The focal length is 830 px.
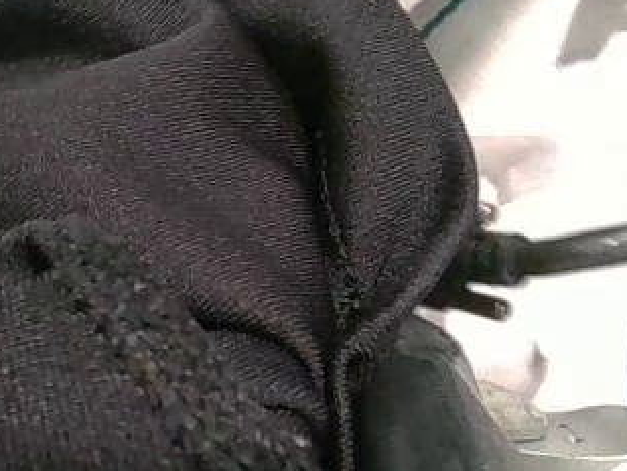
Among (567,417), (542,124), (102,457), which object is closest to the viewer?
(102,457)

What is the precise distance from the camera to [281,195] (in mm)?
83

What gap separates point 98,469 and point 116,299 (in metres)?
0.01

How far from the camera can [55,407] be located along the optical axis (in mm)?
59

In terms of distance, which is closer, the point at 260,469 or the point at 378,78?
the point at 260,469

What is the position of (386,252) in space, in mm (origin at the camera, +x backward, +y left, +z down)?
(-80, -7, 2)

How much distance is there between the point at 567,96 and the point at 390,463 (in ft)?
1.52

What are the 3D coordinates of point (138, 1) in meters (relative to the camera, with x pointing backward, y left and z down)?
(-0.095, 0.020, -0.027)

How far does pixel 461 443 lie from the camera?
0.07m

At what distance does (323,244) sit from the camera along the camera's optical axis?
0.269 feet

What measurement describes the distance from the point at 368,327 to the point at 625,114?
1.464 feet

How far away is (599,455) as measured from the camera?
0.768 ft

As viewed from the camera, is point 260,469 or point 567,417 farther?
point 567,417

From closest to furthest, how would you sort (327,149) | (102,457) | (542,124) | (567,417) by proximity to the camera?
(102,457) → (327,149) → (567,417) → (542,124)

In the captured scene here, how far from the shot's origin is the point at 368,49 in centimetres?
8.8

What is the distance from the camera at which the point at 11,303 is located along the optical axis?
0.06 m

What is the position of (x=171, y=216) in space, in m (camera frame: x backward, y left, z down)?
(-0.078, 0.014, -0.002)

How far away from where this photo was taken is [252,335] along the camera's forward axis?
72mm

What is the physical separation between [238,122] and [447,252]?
0.082ft

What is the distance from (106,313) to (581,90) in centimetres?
47.3

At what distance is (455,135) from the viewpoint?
8.7 centimetres

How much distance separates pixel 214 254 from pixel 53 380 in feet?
0.07
